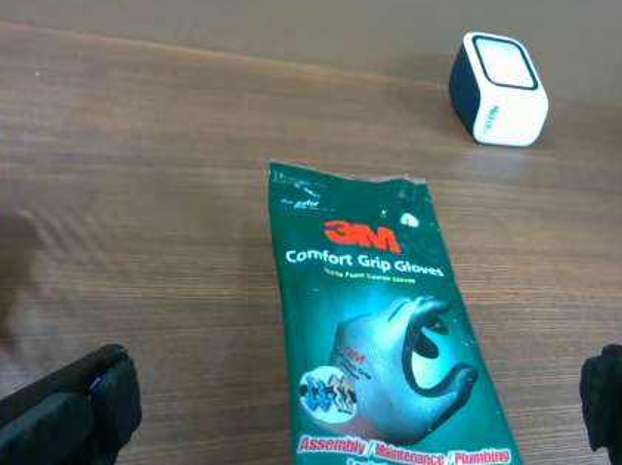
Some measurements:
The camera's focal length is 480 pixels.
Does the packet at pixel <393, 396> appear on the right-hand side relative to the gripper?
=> Yep.
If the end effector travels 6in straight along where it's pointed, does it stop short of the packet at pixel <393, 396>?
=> Nope.
